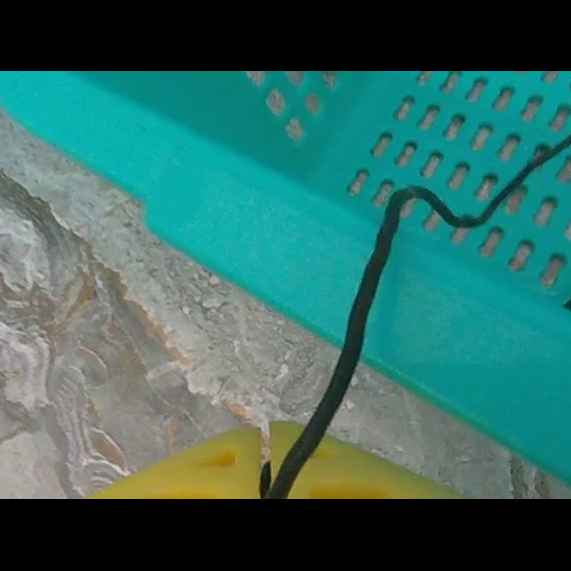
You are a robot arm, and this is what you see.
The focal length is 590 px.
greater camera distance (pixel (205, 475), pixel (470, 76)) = pixel (470, 76)
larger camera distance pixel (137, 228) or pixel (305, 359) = pixel (137, 228)
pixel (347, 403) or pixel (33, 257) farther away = pixel (33, 257)
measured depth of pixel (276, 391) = 7 inches
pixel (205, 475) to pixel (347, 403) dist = 4 inches
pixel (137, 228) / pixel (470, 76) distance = 5 inches
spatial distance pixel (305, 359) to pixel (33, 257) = 4 inches
